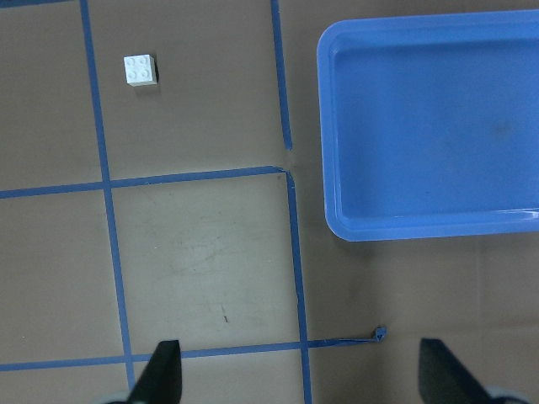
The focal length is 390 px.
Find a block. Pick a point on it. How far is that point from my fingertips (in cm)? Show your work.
Where the fingertips would meet: at (301, 343), depth ≈ 16.0 cm
Block: at (139, 65), depth ≈ 47.9 cm
Ahead = object depth − fingertip depth = 47.9 − 16.0 = 31.9 cm
Right of the fingertips ≈ -17.6 cm
Down from the fingertips ≈ -22.6 cm
Straight-line distance = √(ahead² + right² + down²) = √(31.9² + (-17.6)² + (-22.6)²) = 42.9 cm
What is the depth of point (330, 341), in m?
0.527
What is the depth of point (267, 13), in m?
0.490
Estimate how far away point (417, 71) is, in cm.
49.3
